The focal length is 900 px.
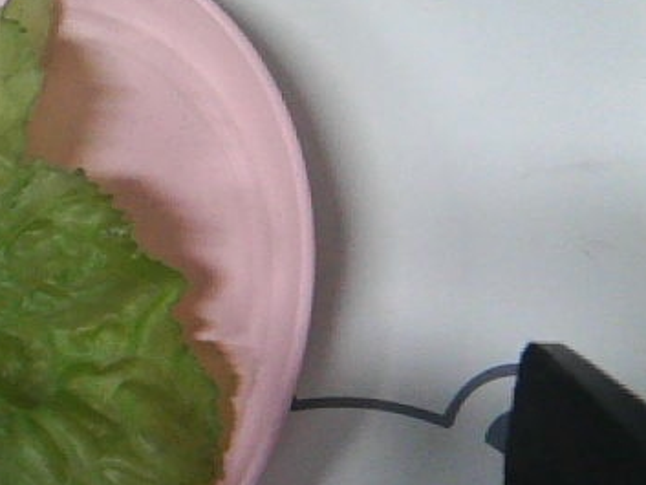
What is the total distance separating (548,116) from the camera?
0.22 metres

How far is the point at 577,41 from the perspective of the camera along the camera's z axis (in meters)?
0.22

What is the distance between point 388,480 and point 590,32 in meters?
0.12

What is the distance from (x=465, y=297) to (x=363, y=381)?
0.100 ft

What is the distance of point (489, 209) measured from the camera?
8.56 inches

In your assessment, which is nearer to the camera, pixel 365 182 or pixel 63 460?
pixel 63 460

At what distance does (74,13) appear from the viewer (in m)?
0.25

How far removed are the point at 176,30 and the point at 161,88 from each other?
0.63 inches

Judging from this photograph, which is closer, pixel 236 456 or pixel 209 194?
pixel 236 456

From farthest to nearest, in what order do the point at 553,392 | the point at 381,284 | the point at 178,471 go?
the point at 381,284, the point at 178,471, the point at 553,392

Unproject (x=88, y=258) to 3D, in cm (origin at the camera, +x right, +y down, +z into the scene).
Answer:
(-5.3, 0.4, 20.3)

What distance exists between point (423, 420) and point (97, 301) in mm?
78

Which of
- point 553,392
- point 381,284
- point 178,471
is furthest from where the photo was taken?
point 381,284

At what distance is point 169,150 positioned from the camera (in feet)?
0.77

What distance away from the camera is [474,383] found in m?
0.21

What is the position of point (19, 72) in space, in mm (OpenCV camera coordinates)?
(-77, -43, 222)

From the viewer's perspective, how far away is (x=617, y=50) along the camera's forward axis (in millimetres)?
220

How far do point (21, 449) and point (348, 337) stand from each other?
0.08 m

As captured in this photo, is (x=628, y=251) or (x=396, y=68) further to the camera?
(x=396, y=68)

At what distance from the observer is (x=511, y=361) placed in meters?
0.21

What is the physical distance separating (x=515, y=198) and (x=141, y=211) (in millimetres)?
92

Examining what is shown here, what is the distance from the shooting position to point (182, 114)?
235mm

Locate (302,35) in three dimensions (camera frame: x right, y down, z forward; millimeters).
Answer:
(-5, -55, 240)
